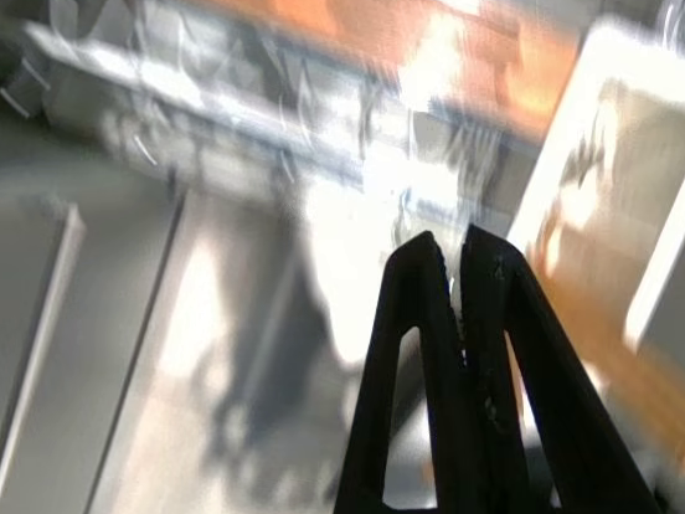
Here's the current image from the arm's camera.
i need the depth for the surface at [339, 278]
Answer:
That's 37.5 in.
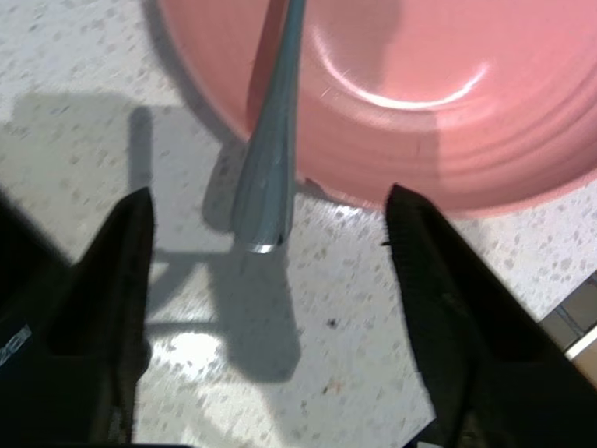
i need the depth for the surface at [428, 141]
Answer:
That's 7.7 in.
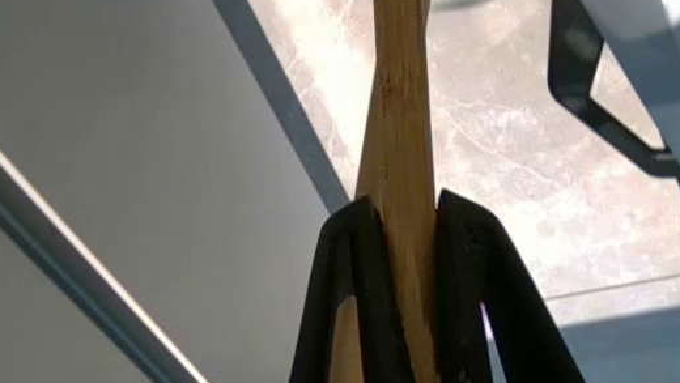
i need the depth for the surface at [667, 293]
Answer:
That's 44.3 in.
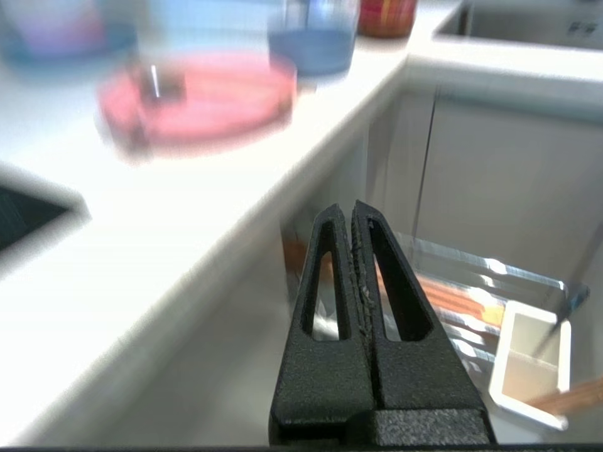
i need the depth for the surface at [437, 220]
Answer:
That's 29.1 in.
